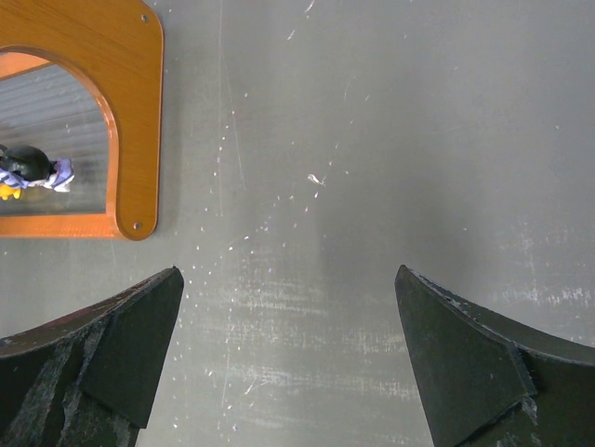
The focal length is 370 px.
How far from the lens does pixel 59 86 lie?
0.37m

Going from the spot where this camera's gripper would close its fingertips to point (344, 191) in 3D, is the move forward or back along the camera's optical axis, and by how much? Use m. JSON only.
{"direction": "forward", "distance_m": 0.085}

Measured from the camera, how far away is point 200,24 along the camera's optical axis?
292 millimetres

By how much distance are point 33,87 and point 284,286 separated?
360 millimetres

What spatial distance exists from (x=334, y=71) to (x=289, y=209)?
0.10 metres

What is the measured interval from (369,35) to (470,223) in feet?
0.44

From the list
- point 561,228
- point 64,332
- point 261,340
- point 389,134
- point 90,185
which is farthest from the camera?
point 90,185

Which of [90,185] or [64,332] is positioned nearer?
[64,332]

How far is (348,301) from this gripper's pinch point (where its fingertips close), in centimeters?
9.2

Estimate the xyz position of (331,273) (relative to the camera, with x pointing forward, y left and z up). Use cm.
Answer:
(23.5, -2.2, -3.0)

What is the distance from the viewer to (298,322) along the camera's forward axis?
0.797 ft

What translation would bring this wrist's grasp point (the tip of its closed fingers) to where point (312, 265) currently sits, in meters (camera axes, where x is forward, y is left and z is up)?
(0.092, -0.014, -0.006)

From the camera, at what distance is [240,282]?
264mm

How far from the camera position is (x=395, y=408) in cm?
21.4

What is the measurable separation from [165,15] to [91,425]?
1.074 ft

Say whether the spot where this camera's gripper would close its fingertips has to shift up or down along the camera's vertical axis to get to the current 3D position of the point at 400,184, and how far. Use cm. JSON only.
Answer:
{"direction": "up", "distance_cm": 4.5}

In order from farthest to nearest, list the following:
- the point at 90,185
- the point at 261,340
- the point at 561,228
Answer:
the point at 90,185, the point at 261,340, the point at 561,228

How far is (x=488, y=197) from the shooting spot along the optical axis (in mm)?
198

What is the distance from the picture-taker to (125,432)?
0.10 meters

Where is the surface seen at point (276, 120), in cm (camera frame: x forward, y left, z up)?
(25.8, 1.5, 7.5)

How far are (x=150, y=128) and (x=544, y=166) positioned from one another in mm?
272

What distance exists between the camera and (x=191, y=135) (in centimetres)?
29.0

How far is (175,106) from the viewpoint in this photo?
30.0 centimetres

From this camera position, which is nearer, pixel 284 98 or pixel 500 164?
pixel 500 164

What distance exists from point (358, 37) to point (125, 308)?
0.22m

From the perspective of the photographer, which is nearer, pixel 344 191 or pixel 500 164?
pixel 500 164

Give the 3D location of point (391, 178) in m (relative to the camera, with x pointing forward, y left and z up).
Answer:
(0.221, -0.057, 0.029)
